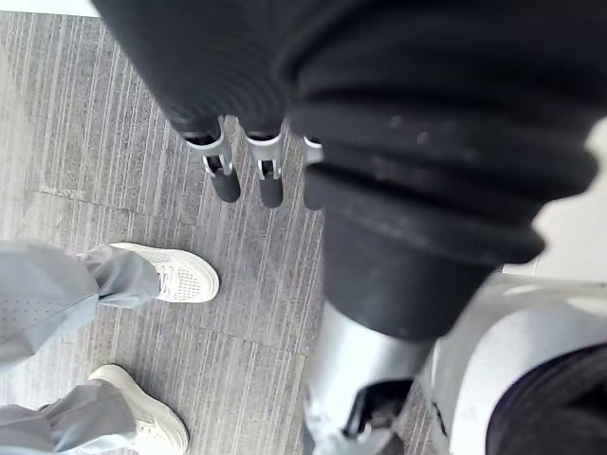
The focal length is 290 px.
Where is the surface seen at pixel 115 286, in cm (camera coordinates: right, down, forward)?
(-31.3, 8.1, 44.8)

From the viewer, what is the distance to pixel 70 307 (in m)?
0.364

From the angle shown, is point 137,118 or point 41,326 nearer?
point 41,326

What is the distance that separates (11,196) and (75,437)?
50.2 cm

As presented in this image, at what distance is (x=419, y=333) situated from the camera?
63mm

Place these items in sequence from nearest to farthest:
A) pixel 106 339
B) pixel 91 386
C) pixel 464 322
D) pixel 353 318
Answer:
1. pixel 353 318
2. pixel 464 322
3. pixel 91 386
4. pixel 106 339

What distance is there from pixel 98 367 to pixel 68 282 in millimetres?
353

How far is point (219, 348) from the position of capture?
57.1 centimetres

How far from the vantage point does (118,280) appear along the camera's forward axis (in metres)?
0.452

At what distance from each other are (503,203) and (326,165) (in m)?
0.036

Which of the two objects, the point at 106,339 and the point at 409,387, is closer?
the point at 409,387

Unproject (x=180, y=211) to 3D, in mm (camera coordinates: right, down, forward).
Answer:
(-259, -45, 553)

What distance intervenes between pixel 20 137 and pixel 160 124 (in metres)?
0.310

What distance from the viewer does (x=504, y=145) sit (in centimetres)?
5.0

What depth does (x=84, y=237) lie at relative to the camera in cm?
57.7

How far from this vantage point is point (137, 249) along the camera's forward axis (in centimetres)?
53.9

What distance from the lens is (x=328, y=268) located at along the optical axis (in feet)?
0.228

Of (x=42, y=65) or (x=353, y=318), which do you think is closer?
(x=353, y=318)

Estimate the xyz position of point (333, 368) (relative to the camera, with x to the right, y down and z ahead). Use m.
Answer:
(0.005, 0.034, 0.073)

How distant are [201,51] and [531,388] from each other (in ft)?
0.484

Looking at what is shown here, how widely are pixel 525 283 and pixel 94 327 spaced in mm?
744

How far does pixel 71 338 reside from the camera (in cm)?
60.5

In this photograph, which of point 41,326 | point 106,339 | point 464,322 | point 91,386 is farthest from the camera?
point 106,339
